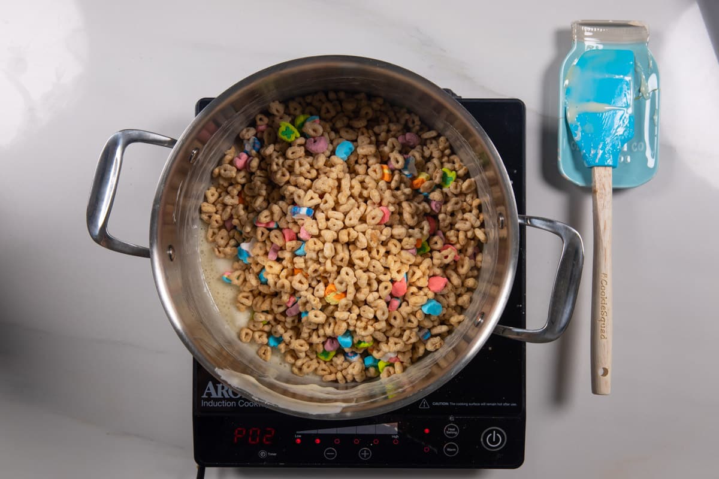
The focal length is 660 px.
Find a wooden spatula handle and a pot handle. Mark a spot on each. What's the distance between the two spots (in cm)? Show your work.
Wooden spatula handle: at (601, 281), depth: about 55.9 cm
Pot handle: at (110, 187), depth: about 50.4 cm
Gap across the image: about 40.5 cm
Depth gap = 55.9 - 50.4 = 5.5 cm
Total distance = sqrt(gap across the image^2 + depth gap^2) = sqrt(40.5^2 + 5.5^2) = 40.9 cm
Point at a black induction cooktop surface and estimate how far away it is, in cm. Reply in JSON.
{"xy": [417, 426], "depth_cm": 57.8}
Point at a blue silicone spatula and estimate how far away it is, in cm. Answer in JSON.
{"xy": [601, 155], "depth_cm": 57.1}
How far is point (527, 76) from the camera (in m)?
0.620
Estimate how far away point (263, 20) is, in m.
0.625
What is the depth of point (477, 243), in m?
0.548
